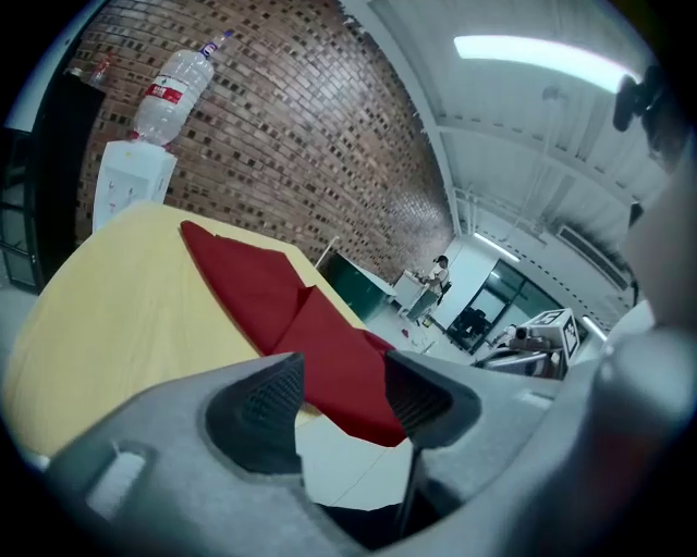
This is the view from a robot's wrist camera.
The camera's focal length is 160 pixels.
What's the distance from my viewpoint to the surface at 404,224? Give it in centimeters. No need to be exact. Its depth is about 237 cm.
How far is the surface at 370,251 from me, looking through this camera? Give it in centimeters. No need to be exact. The camera is 225 cm from the surface at 370,251.
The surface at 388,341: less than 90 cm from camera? no
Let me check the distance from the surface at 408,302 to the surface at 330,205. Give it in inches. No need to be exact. Just about 100 in.
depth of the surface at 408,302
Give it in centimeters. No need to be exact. Estimated at 319 cm.
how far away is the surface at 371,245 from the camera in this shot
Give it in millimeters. 2174 mm from the camera.
